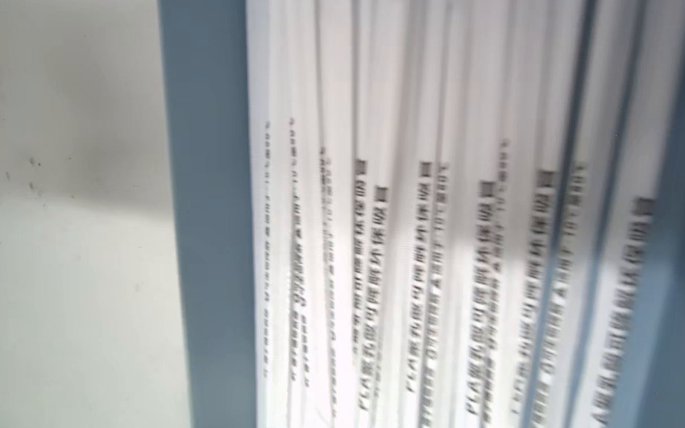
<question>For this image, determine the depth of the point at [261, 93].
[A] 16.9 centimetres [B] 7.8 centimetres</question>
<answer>[A]</answer>
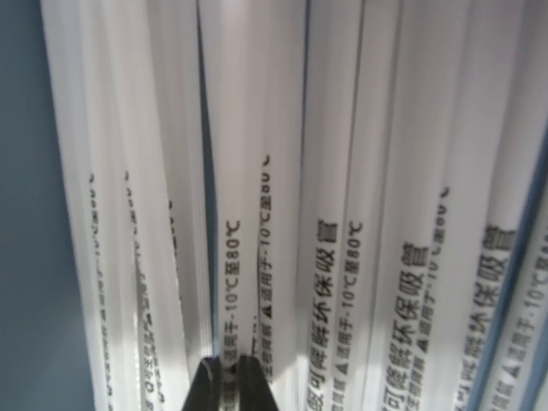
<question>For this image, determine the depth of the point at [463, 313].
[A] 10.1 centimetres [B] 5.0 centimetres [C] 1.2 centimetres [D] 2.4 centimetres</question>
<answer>[A]</answer>
